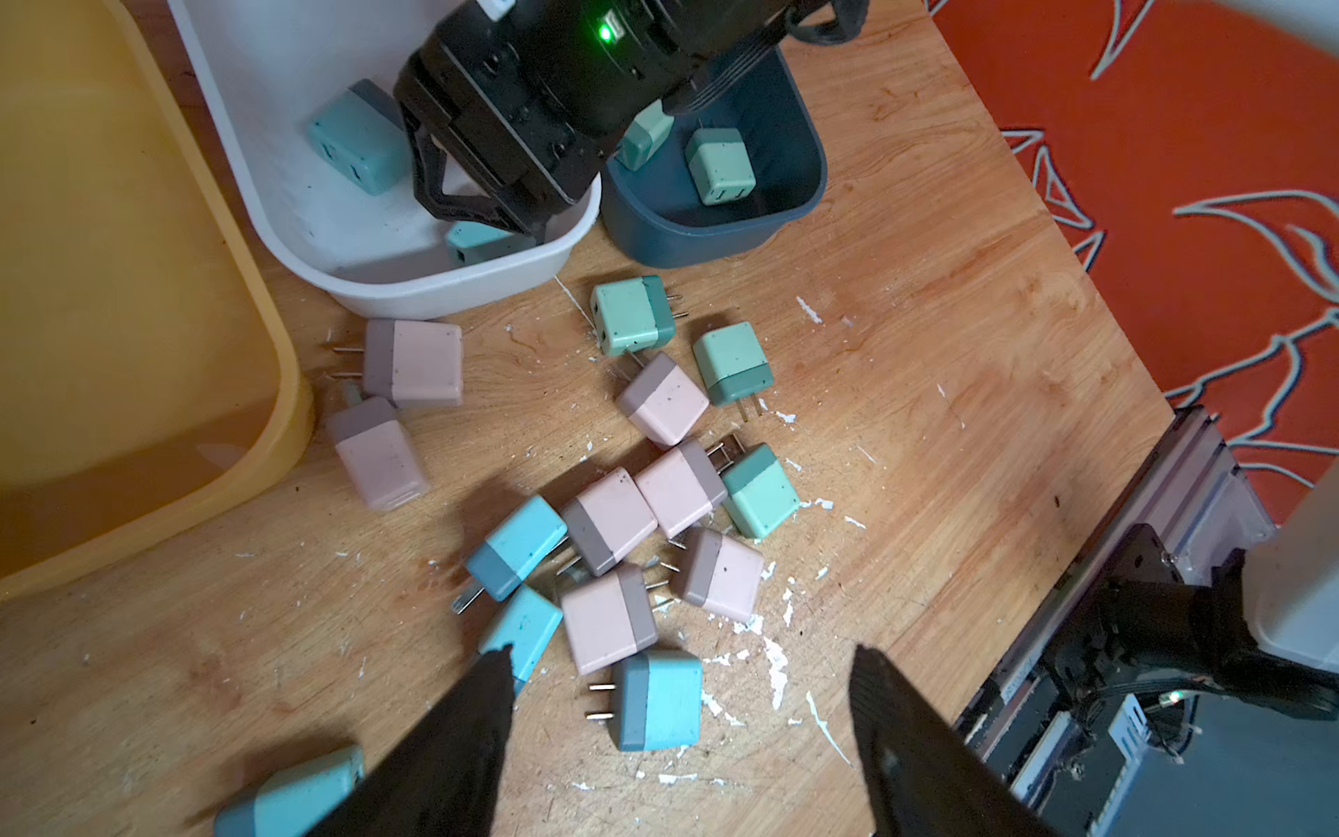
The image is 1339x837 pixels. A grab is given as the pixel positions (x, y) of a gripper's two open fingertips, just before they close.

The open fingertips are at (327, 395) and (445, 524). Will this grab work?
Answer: No

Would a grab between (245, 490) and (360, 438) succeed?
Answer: No

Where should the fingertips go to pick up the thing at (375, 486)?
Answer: [[337, 486], [438, 437]]

